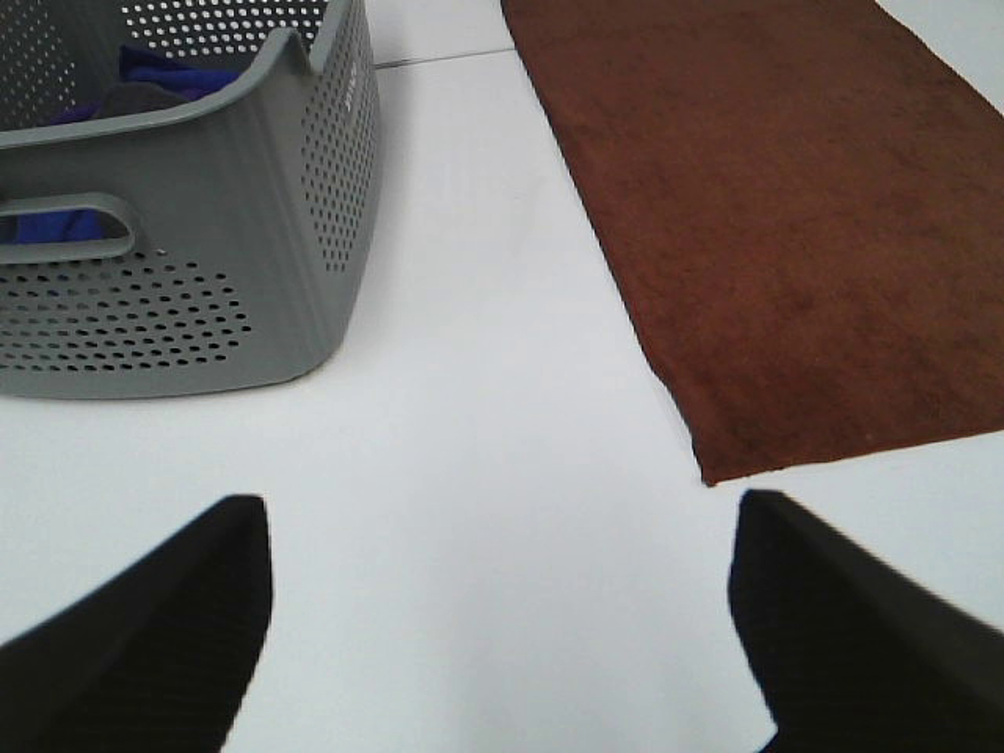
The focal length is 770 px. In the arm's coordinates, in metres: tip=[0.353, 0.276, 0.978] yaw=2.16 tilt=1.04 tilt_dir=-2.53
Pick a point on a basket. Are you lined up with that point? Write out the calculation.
Basket: at (239, 192)
Spot straight below the gripper: below the image
Offset right in the image ≈ -0.121 m
Offset up in the image ≈ 0.226 m
Image right, in the arm's axes = (cos(yaw), sin(yaw)) = (cos(2.16), sin(2.16)) = (-0.556, 0.831)
Image up, in the arm's axes = (-sin(yaw), cos(yaw)) = (-0.831, -0.556)
Move = offset right × image right + offset up × image up = -0.121 × (-0.556, 0.831) + 0.226 × (-0.831, -0.556) = (-0.121, -0.226) m
Goal = tip + move = (0.353, 0.276) + (-0.121, -0.226) = (0.232, 0.050) m
Distance to move = √((-0.121)² + (-0.226)²) = 0.256 m
Lined up (within 0.02 m)? 0.256 ≥ 0.02, so no
